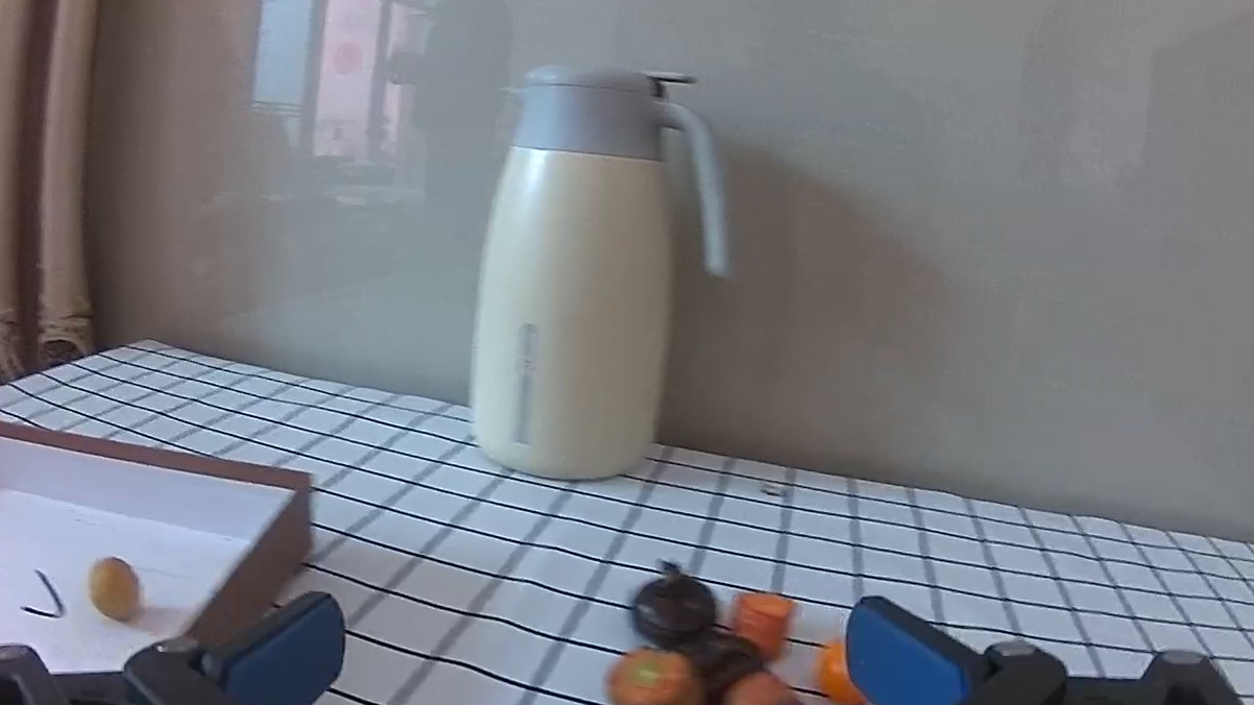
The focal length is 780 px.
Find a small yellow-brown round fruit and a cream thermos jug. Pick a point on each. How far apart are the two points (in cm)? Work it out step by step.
Small yellow-brown round fruit: pixel (115, 586), depth ≈ 30.5 cm
Cream thermos jug: pixel (573, 285), depth ≈ 49.3 cm
Offset in the image plane ≈ 26.4 cm
Depth offset = 49.3 - 30.5 = 18.8 cm
Total distance = sqrt(offset in the image plane^2 + depth offset^2) = sqrt(26.4^2 + 18.8^2) = 32.4 cm
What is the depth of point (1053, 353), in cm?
53.6
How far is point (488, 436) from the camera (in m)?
0.55
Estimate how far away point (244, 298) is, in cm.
72.5
